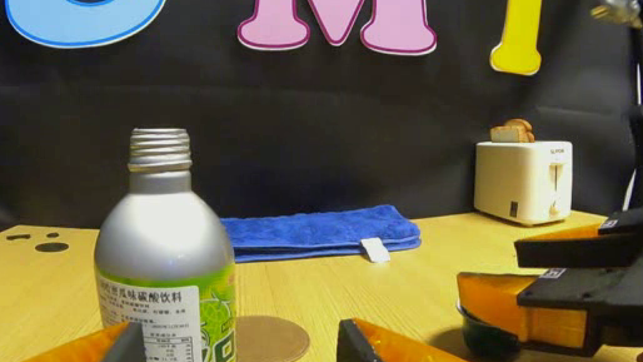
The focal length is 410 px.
- Depth to point <379, 33>, please. I need it in cm. A rough figure will do. Return JSON.
- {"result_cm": 62}
- What distance is point <443, 26> from the camera at? I need it in cm. A rough figure will do. Return JSON.
- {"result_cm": 66}
- For this image, is point <108, 169> less than 30 cm away from the camera? Return JSON.
- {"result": false}
- So how far away from us is point <78, 64> in this picture? I need it in cm. A rough figure will do. Return JSON.
- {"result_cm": 50}
- At what distance from the camera does point <412, 98> appear? I need it in cm. A rough figure will do. Return JSON.
- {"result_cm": 71}
- For this image, determine the depth of point <367, 41>. I need it in cm. A rough figure will do. Return JSON.
- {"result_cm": 62}
- Estimate how far from the lens point <254, 38> is. I need it in cm. A rough figure will do. Return JSON.
- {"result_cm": 57}
